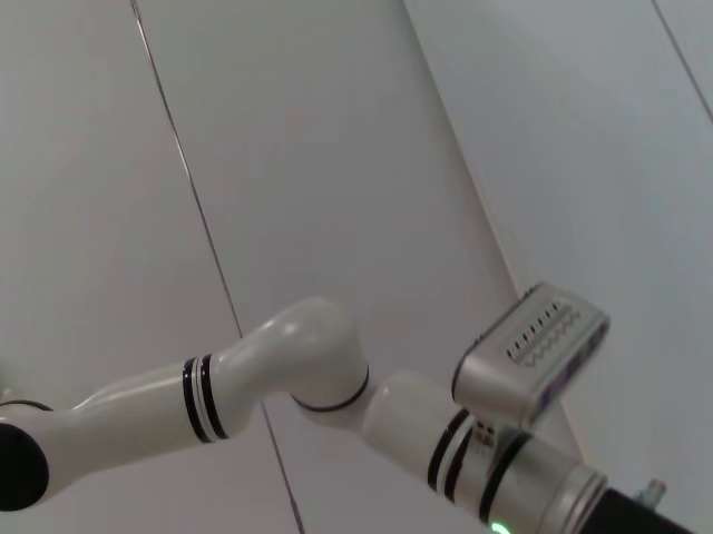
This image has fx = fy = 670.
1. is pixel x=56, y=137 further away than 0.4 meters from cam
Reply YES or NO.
YES
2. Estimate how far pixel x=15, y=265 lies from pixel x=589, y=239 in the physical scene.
About 67.2 centimeters apart.
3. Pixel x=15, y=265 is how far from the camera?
Maybe 81.9 centimeters.
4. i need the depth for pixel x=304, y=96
93.8 centimeters, roughly.
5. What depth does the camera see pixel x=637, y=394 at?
Estimated at 72.9 centimeters.
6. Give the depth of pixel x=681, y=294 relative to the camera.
I'd estimate 65.2 centimeters.
